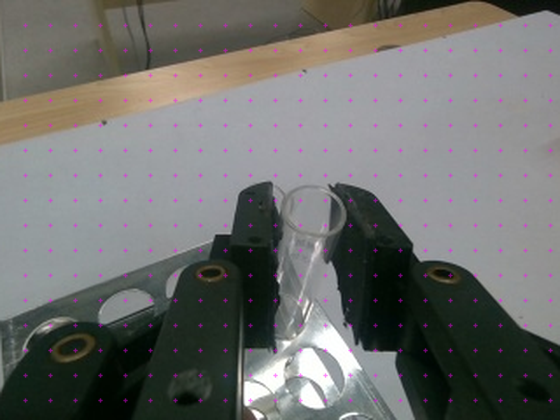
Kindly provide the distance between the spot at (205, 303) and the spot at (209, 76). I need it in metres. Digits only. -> 0.385
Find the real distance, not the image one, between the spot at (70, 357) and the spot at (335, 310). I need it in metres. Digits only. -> 0.174
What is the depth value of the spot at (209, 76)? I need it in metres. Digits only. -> 0.408
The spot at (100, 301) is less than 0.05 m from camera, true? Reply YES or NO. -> NO.
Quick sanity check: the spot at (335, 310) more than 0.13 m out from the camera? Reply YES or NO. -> YES.
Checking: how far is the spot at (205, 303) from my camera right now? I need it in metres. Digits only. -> 0.064
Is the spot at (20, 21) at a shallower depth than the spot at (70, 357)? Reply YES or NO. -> NO.
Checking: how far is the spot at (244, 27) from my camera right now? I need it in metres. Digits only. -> 1.919
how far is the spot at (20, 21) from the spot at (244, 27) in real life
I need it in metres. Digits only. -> 1.180
